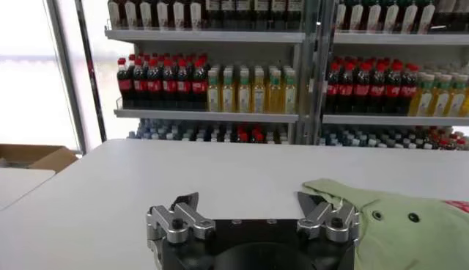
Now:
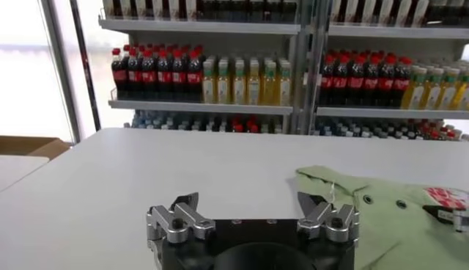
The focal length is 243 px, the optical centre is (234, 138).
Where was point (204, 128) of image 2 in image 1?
[209, 137]
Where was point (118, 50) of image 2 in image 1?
[123, 59]
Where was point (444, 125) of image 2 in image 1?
[453, 131]
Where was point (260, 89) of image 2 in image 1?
[265, 98]
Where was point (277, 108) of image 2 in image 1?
[282, 116]
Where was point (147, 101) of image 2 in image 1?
[152, 110]
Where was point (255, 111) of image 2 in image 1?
[260, 120]
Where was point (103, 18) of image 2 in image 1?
[109, 29]
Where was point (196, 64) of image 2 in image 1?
[200, 72]
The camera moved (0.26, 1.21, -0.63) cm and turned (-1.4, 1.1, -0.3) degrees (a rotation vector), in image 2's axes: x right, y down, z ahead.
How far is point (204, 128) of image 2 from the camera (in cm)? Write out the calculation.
In image 1: (209, 137)
Lens distortion: small
With the camera's turn undone = (209, 137) rotated by (1.4, -1.1, 0.3) degrees = (204, 131)
Parallax in y = 131 - 128 = 3 px, too small to triangulate
Depth ≈ 131.0 cm
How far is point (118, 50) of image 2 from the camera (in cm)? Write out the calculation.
In image 1: (123, 59)
Lens distortion: small
With the camera's turn undone = (123, 59) rotated by (1.4, -1.1, 0.3) degrees = (117, 51)
Parallax in x = 117 - 118 = -1 px, too small to triangulate
Depth ≈ 112.6 cm
